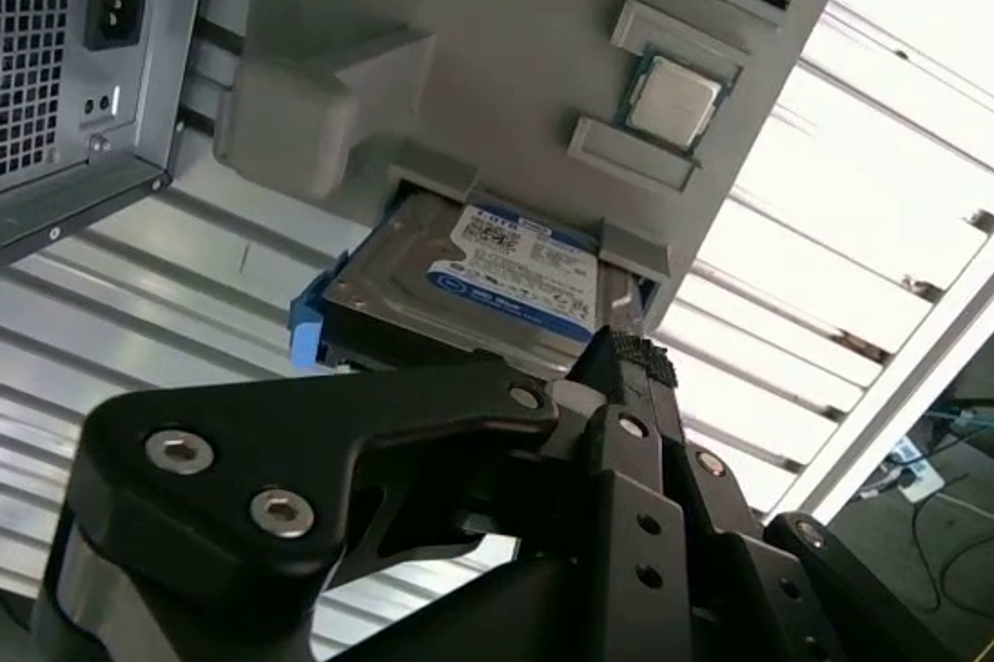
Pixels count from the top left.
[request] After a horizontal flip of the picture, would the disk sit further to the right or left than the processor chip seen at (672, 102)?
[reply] right
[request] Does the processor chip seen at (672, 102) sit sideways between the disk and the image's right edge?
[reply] yes
